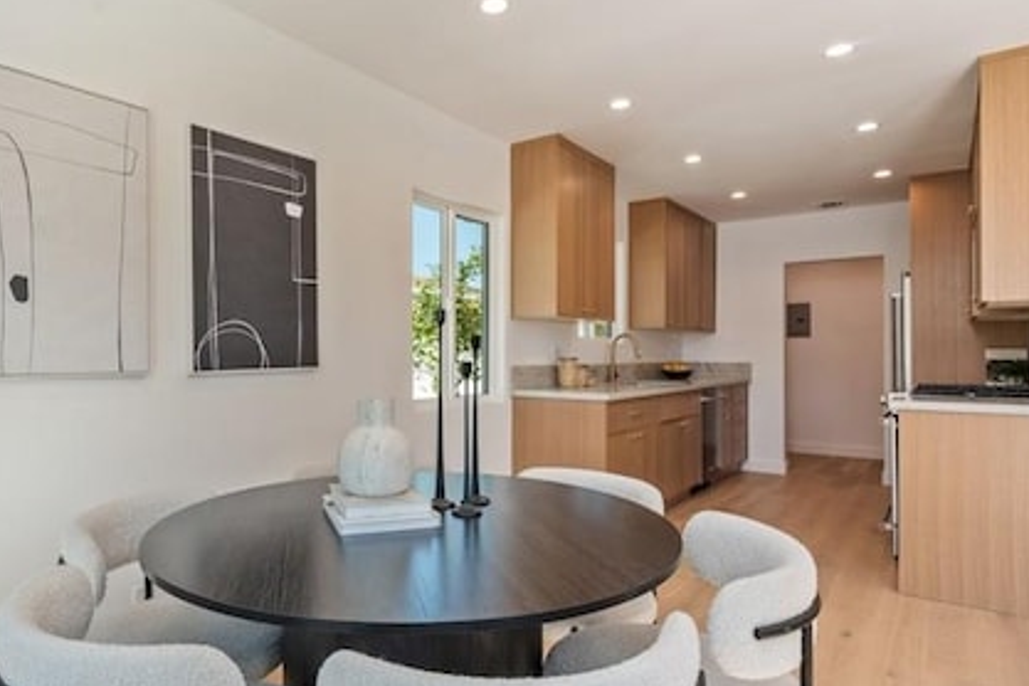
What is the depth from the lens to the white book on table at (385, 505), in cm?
148.6
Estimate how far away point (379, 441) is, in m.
1.571
